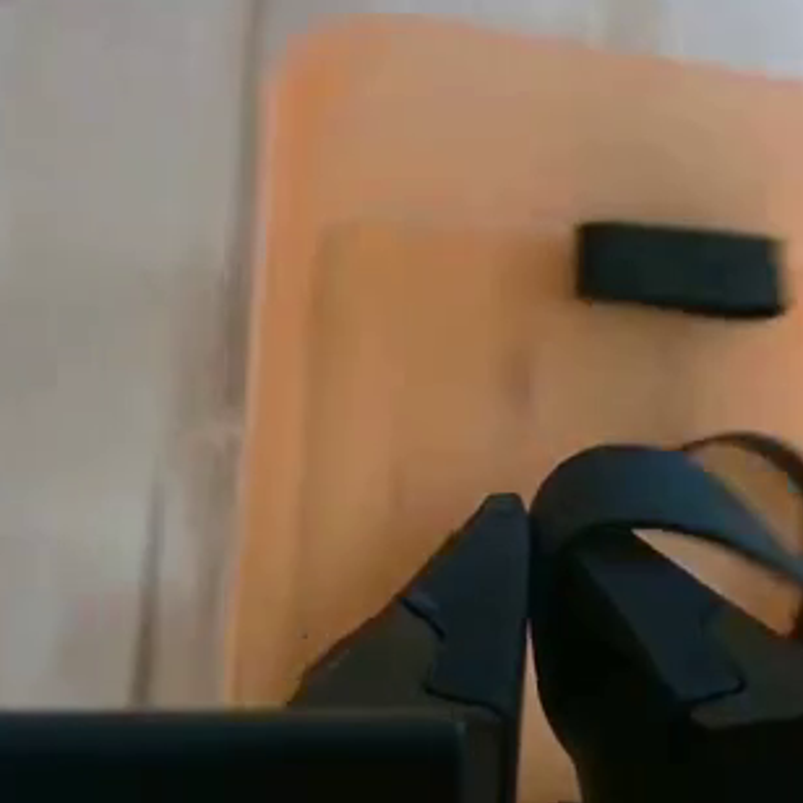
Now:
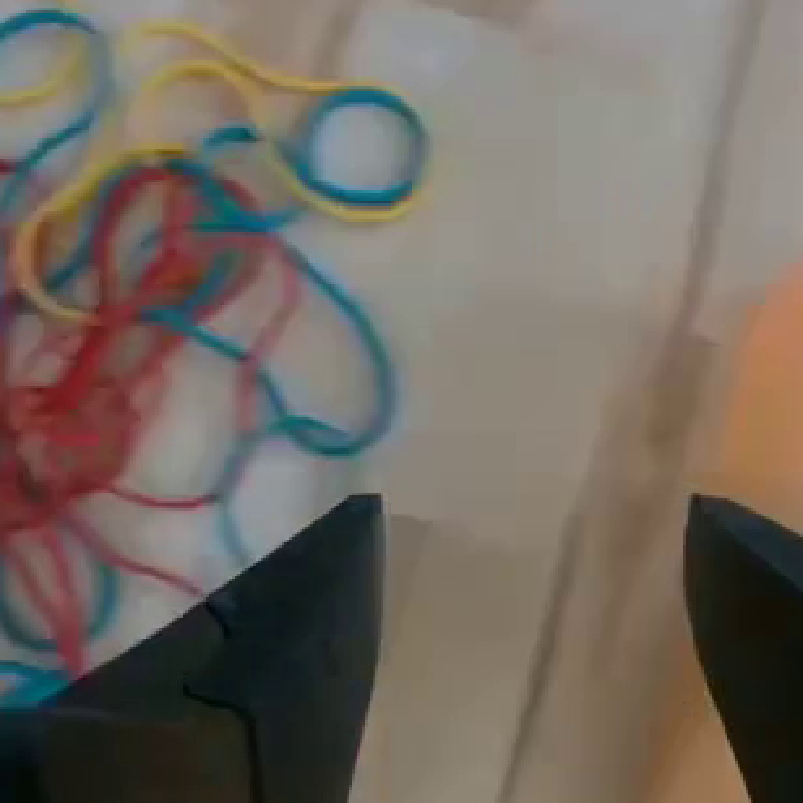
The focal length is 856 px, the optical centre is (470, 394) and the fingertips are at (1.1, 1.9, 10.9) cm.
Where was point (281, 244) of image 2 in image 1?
out of view
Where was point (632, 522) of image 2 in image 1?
[216, 483]
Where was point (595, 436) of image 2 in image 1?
[165, 400]
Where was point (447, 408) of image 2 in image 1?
out of view
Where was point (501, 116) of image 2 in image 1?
out of view
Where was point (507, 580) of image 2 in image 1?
[90, 574]
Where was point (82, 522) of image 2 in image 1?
out of view
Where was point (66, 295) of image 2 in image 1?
out of view
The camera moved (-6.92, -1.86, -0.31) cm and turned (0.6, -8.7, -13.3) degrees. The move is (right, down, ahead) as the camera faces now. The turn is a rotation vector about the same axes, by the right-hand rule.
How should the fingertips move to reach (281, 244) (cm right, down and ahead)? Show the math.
Same point in image 1: out of view, so can't triangulate
Estimated depth ≈ 20.5 cm
Right of the camera = (x - centre x) * depth / focal length = (281 - 470) * 20.5 / 856 = -4.5 cm
Down from the camera = (y - centre y) * depth / focal length = (244 - 394) * 20.5 / 856 = -3.6 cm
Offset = (right, down, depth) - fingertips = (-4.5, -3.6, 20.5) - (1.1, 1.9, 10.9) = (-5.6, -5.5, 9.6) cm
Would the fingertips close on that exact spot? no
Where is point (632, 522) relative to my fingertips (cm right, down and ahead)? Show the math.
Same point in image 1: (216, 483)
Lens distortion: small
Corrected for the turn = (216, 483) rotated by (-0.6, 8.7, 13.3) degrees = (337, 445)
Disparity in x = 337 - 632 = -295 px
Pixels from centre = 337 - 470 = -133 px
Depth = (focal length * move right - pixels from centre * move ahead) / disparity = (856 * (-6.92) - (-133) * (-0.31)) / (-295) = (-5923.52 - 41.23) / (-295) = -5964.75 / (-295) = 20.2 cm
Right of the camera = (x - centre x) * depth / focal length = (632 - 470) * 20.2 / 856 = 3.8 cm
Down from the camera = (y - centre y) * depth / focal length = (522 - 394) * 20.2 / 856 = 3.0 cm
Offset = (right, down, depth) - fingertips = (3.8, 3.0, 20.2) - (1.1, 1.9, 10.9) = (2.7, 1.1, 9.3) cm
Would the fingertips close on that exact spot? no
